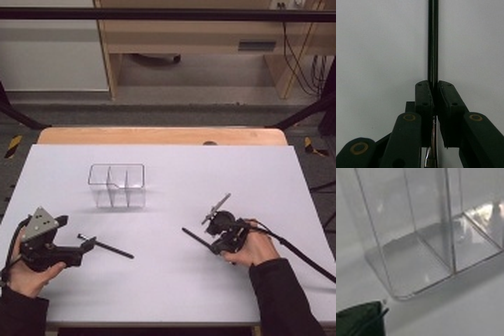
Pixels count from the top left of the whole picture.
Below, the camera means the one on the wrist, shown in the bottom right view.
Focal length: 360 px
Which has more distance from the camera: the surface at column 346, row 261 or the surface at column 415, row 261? the surface at column 346, row 261
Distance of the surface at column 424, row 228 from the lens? 211 millimeters
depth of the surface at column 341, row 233 298 millimeters
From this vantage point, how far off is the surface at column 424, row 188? 195 millimeters
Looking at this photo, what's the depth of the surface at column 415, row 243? 215 millimeters
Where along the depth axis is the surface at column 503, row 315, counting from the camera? 218 millimeters
